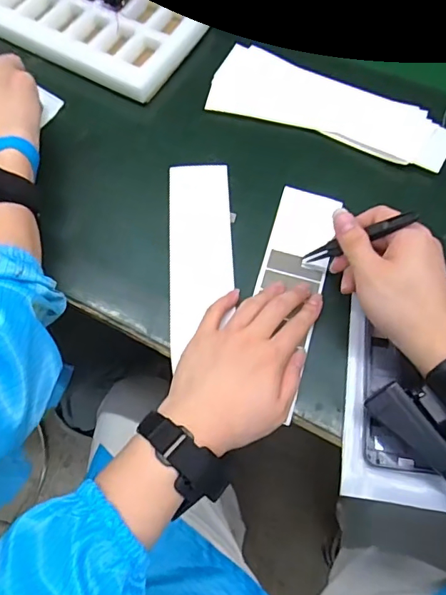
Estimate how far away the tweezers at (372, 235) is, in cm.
40.1
